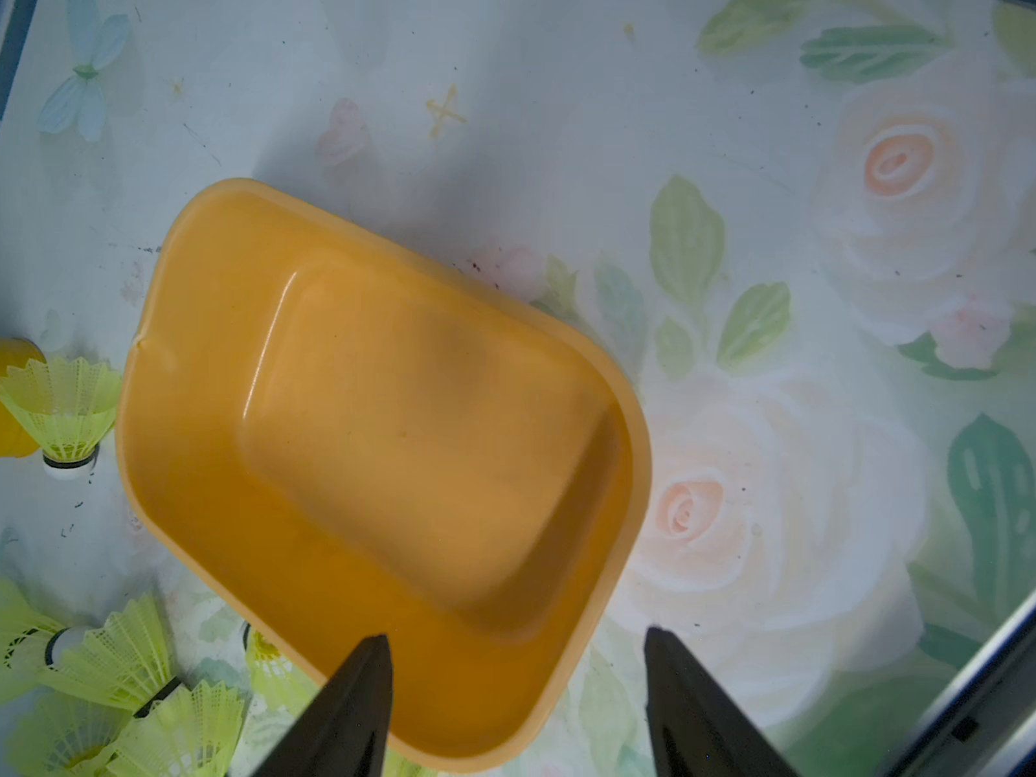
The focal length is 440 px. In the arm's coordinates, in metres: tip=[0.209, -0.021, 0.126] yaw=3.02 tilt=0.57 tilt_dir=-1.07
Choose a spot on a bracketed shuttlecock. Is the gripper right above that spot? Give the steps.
Bracketed shuttlecock: pixel (113, 670)
Going straight down, the gripper lands at: (594, 513)
Offset right in the image ≈ -0.297 m
Offset up in the image ≈ -0.114 m
Image right, in the arm's axes = (cos(yaw), sin(yaw)) = (cos(3.02), sin(3.02)) = (-0.993, 0.121)
Image up, in the arm's axes = (-sin(yaw), cos(yaw)) = (-0.121, -0.993)
Move = offset right × image right + offset up × image up = -0.297 × (-0.993, 0.121) + (-0.114) × (-0.121, -0.993) = (0.309, 0.077) m
Goal = tip + move = (0.209, -0.021) + (0.309, 0.077) = (0.518, 0.056) m
Length of the move = √(0.309² + 0.077²) = 0.318 m
Lined up (within 0.02 m)? 0.318 ≥ 0.02, so no
